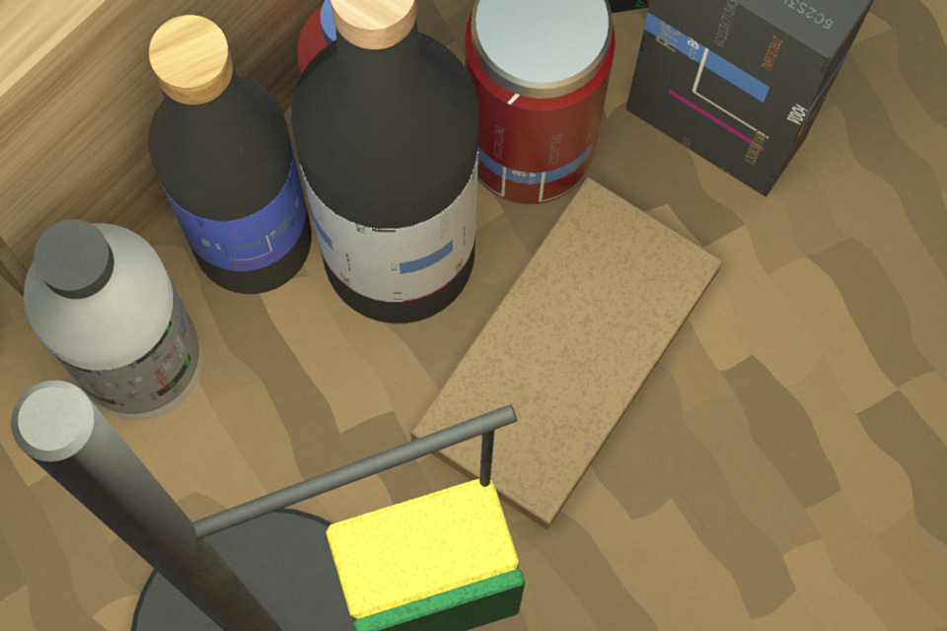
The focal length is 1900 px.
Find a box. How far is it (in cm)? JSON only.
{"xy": [571, 348], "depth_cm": 91.3}
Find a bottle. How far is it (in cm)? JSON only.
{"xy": [390, 162], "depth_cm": 73.9}
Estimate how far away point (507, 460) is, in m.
0.898
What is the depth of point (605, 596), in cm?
90.1
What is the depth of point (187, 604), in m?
0.885
